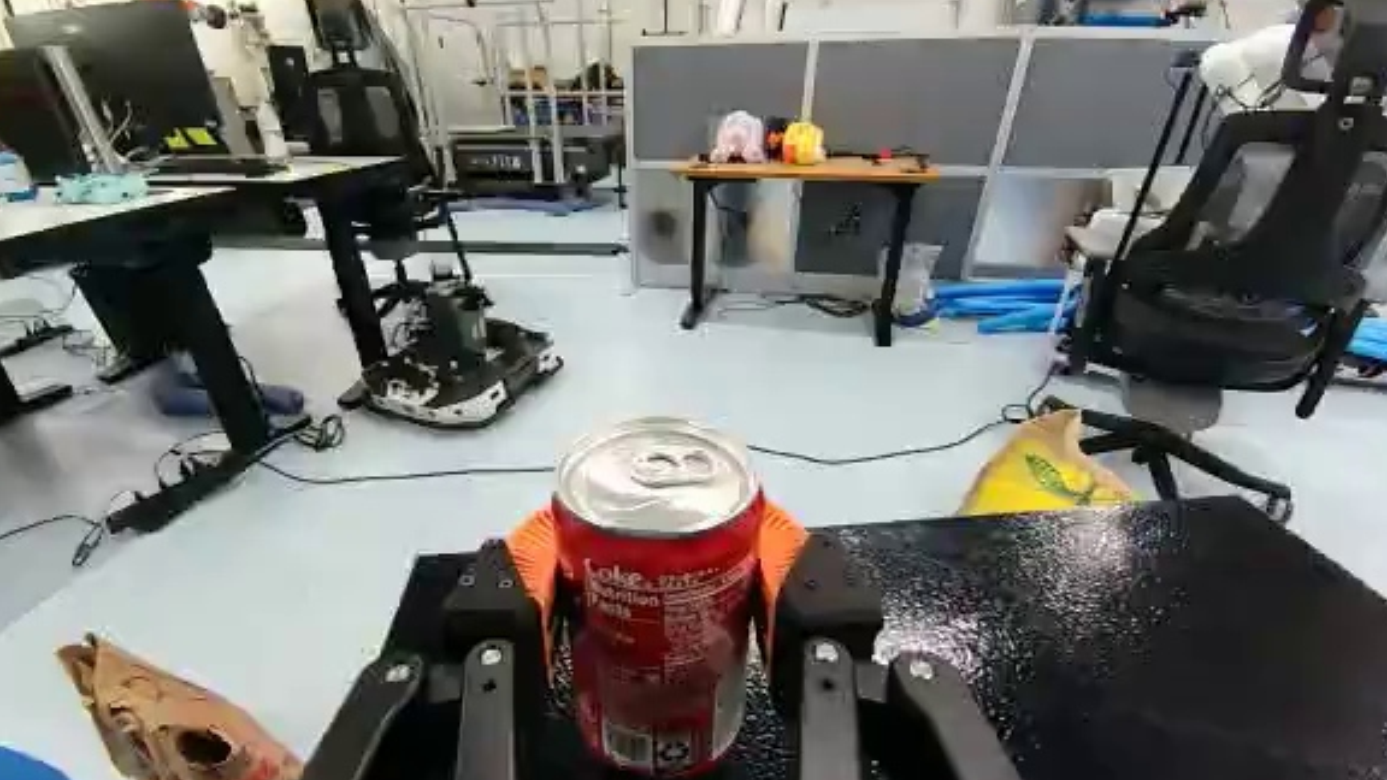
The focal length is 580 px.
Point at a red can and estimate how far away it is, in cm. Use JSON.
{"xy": [660, 504], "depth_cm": 14.7}
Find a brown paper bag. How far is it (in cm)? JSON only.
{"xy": [215, 778], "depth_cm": 69.7}
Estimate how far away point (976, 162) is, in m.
2.617
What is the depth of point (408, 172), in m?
1.938
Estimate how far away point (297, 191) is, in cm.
152.9
